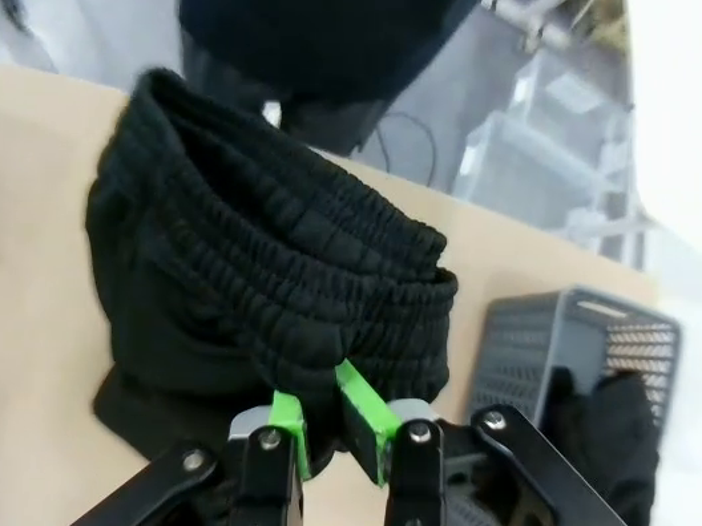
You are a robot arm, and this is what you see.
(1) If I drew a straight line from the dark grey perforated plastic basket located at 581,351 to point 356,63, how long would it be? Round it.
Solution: 45 cm
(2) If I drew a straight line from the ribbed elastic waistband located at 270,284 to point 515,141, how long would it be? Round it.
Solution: 159 cm
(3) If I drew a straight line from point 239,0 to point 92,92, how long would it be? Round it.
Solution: 17 cm
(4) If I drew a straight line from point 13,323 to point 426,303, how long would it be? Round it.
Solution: 41 cm
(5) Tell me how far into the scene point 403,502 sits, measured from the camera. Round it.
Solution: 8 cm
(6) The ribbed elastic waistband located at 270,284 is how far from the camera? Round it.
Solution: 13 cm
